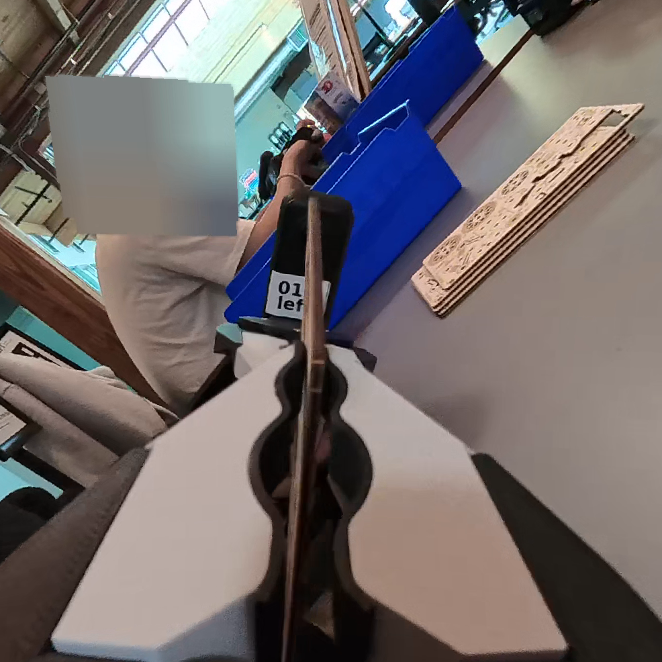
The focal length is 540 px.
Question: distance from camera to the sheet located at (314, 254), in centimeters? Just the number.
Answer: 17.4

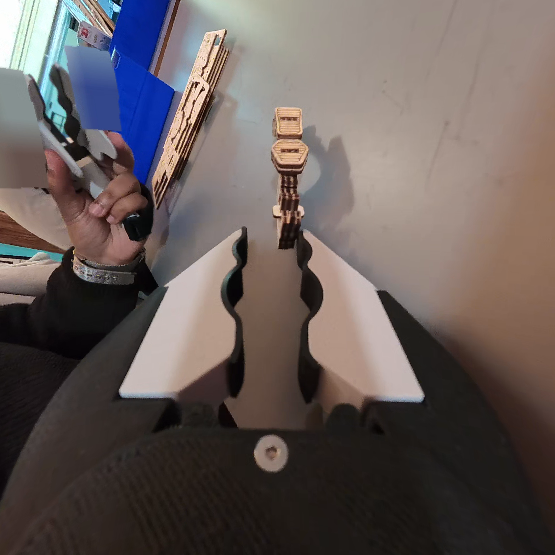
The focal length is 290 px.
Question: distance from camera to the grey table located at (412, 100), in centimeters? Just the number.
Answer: 12.2

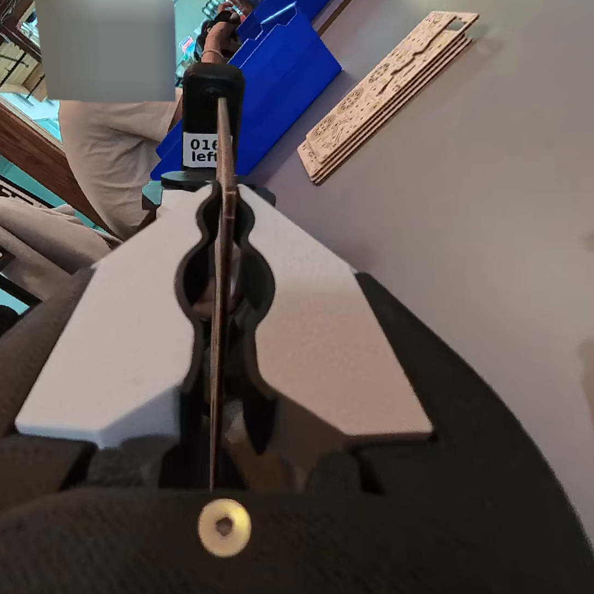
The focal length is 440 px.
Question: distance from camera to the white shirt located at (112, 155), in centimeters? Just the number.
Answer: 107.9

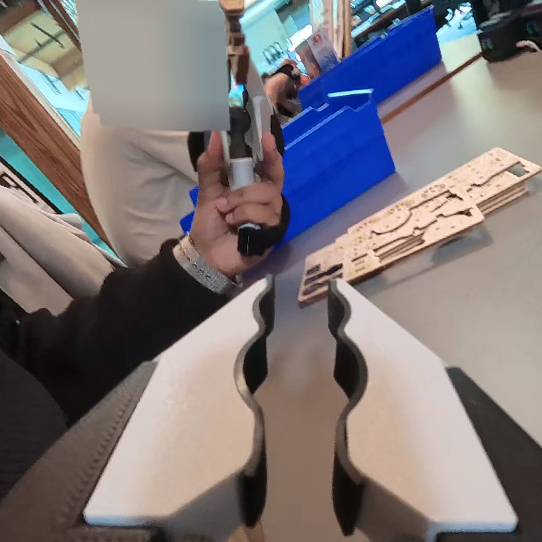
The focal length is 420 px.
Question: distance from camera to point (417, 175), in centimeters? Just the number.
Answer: 51.0

